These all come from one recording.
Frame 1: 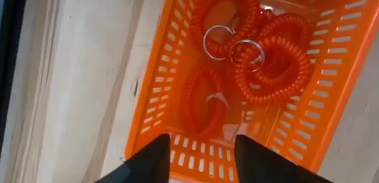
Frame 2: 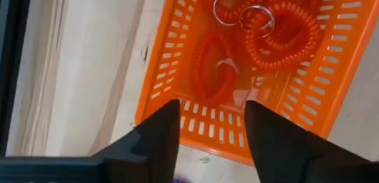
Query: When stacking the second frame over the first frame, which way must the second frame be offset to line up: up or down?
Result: down
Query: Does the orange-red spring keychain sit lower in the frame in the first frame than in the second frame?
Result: yes
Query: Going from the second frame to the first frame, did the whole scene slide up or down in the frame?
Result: down
